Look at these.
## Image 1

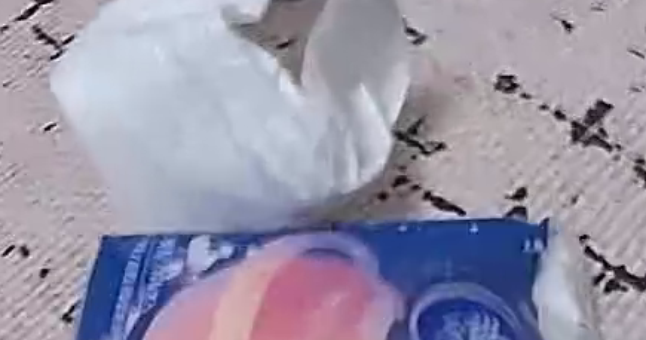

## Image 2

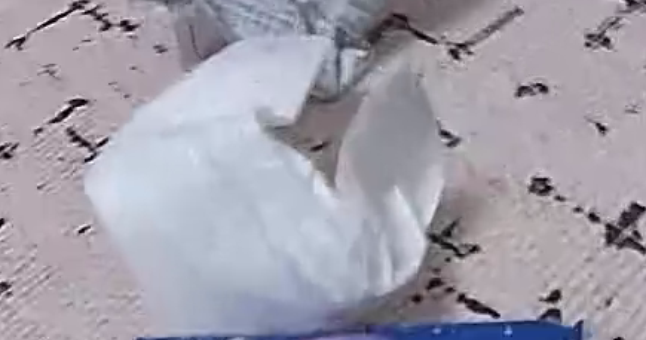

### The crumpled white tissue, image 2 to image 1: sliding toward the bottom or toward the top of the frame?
Toward the top

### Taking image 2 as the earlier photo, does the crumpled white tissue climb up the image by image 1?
Yes

